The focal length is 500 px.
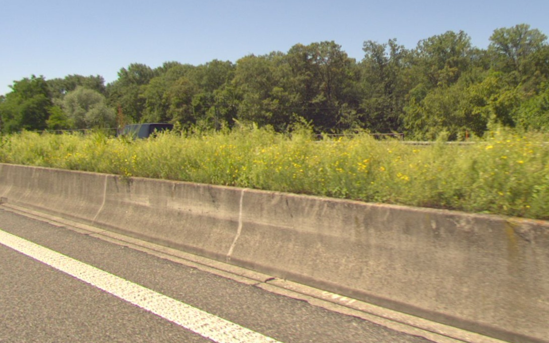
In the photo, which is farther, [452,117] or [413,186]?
[452,117]

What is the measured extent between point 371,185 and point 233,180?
2.26 metres

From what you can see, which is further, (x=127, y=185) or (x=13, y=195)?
(x=13, y=195)

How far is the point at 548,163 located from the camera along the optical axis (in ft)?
13.9

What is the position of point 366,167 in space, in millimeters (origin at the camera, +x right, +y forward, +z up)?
(954, 5125, 41)

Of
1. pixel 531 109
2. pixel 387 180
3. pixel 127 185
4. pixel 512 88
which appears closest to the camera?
pixel 387 180

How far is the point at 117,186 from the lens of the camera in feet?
27.9

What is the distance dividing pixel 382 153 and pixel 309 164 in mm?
1007

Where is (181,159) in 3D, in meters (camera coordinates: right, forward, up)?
(-1.39, 7.86, 0.20)

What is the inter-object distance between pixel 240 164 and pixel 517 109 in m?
27.6

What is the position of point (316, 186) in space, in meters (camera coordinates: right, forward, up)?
(0.47, 5.49, -0.15)

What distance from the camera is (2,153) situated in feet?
47.5

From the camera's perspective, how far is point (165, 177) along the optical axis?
25.7 feet

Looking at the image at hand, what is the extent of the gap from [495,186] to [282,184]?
108 inches

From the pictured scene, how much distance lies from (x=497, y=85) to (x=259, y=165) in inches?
1095

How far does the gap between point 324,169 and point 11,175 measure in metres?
9.73

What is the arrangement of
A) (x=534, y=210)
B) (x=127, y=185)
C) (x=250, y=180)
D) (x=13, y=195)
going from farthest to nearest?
(x=13, y=195) → (x=127, y=185) → (x=250, y=180) → (x=534, y=210)

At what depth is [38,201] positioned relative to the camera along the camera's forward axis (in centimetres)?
1099

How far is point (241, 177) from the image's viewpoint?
6547 millimetres

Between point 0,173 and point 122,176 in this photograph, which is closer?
point 122,176

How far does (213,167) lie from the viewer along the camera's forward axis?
285 inches

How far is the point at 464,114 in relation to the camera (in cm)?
2984

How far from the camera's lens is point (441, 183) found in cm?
433
